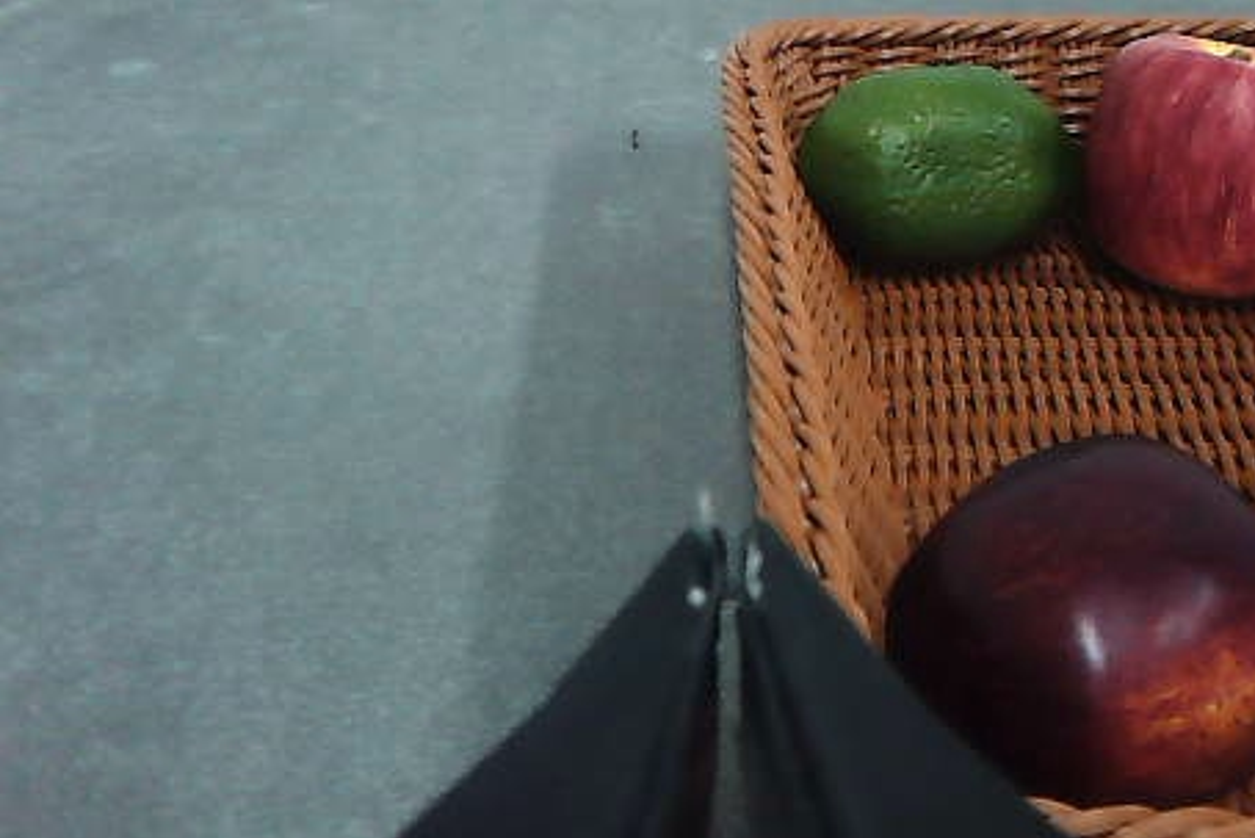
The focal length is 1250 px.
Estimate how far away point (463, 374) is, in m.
0.350
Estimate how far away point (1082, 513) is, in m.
0.205
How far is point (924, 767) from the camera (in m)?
0.082
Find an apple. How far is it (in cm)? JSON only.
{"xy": [1223, 161], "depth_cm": 32.6}
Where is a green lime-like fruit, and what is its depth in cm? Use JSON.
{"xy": [932, 167], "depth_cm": 34.6}
